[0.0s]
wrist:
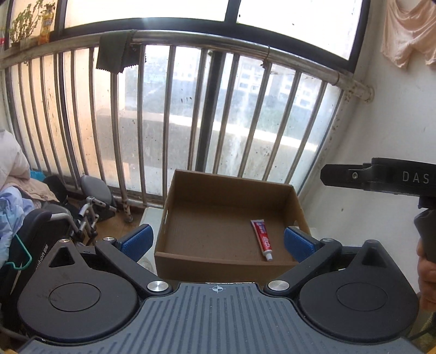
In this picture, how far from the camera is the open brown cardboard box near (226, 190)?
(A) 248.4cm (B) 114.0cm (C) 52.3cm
C
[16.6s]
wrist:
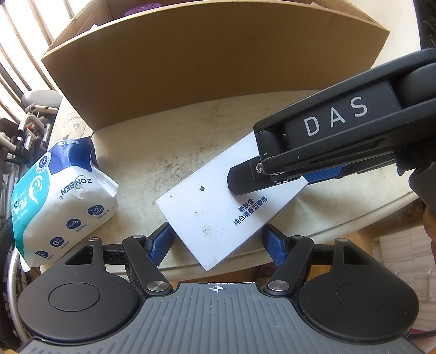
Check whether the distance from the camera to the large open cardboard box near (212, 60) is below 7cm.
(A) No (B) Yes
A
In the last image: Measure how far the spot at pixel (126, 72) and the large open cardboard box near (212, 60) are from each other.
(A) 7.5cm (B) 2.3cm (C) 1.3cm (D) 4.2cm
A
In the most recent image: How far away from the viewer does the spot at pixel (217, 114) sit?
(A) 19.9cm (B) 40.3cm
A
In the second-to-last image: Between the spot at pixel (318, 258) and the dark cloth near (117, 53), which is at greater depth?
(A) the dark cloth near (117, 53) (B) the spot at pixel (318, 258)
A
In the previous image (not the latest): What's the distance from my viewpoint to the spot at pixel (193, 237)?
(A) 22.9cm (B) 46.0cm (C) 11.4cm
B
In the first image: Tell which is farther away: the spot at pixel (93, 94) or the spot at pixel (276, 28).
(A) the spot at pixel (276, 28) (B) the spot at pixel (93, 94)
B
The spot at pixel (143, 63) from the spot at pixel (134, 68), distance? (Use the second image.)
0.9cm
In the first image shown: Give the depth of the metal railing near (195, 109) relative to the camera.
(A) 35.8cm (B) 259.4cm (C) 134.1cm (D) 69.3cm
D
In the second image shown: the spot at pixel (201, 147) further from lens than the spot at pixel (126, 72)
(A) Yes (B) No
A
